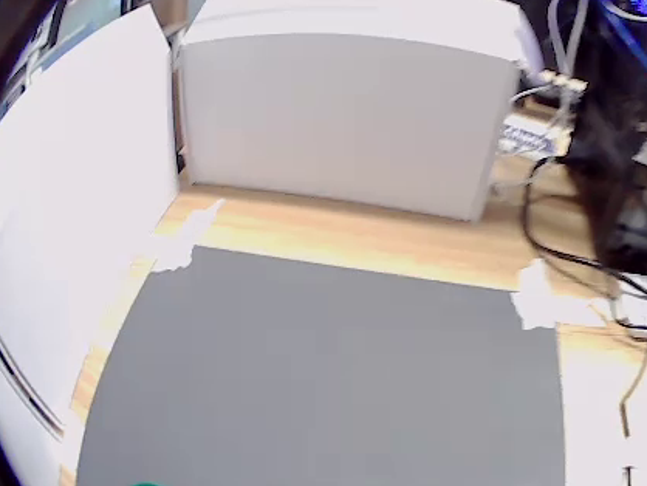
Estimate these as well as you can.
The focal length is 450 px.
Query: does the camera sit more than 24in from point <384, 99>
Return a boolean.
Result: False
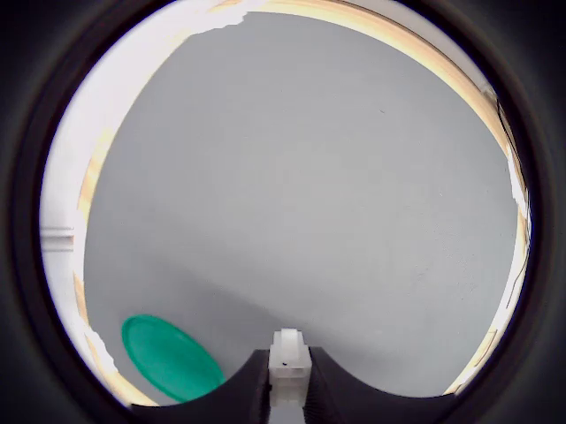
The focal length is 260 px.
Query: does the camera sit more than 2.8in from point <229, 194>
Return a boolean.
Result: True
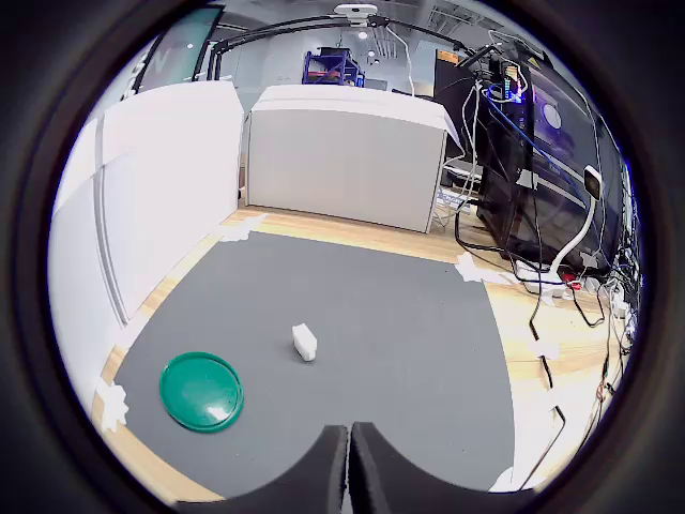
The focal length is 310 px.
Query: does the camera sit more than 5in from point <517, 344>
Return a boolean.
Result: True
